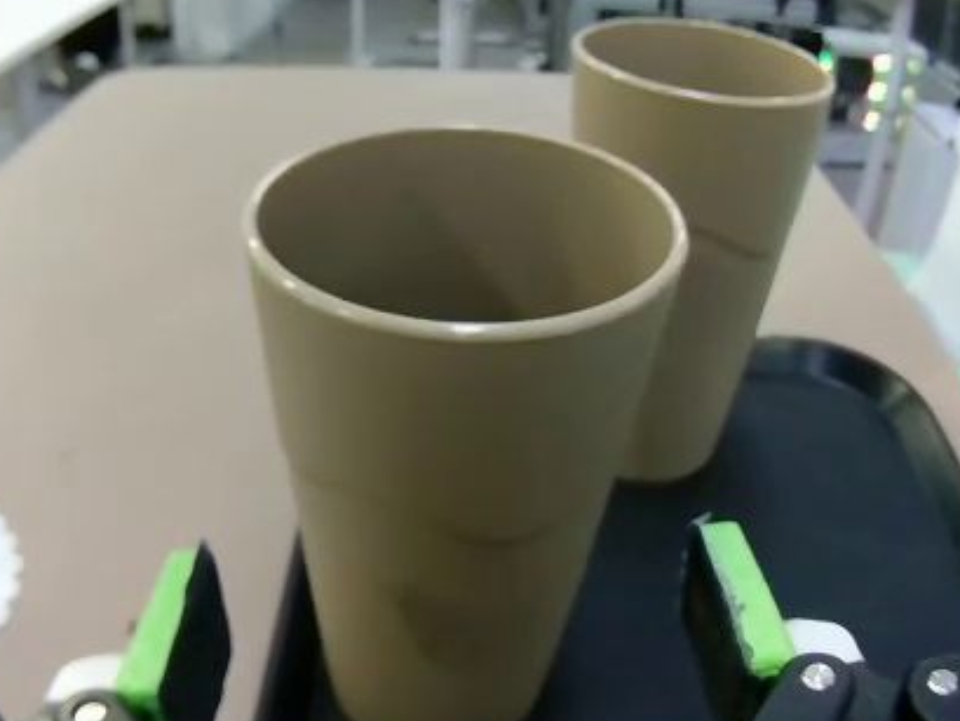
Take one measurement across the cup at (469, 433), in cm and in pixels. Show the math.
Real span ≈ 7.0 cm
Edge pixels: (289, 464), (637, 406)
Span in the image = sqrt((637 - 289)^2 + (464 - 406)^2) = 353 px
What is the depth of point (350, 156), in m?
0.196
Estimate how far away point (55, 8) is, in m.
1.077
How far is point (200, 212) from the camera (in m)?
0.513
